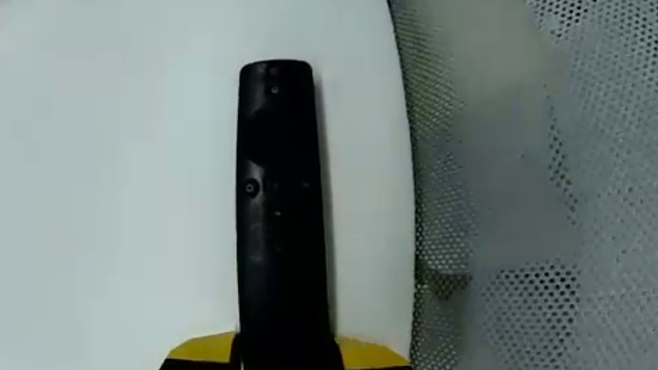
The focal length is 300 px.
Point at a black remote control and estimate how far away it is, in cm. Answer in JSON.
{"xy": [286, 342], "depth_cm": 10.2}
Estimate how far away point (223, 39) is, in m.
0.161
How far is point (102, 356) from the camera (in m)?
0.119
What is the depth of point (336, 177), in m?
0.138
